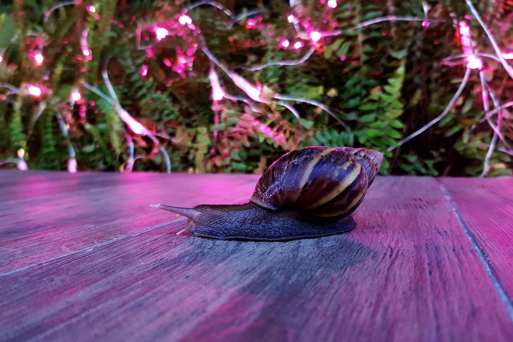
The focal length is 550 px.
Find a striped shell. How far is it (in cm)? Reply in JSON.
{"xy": [318, 181], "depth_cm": 28.3}
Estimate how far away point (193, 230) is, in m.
0.28
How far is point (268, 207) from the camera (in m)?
0.30
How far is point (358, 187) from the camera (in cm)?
28.6
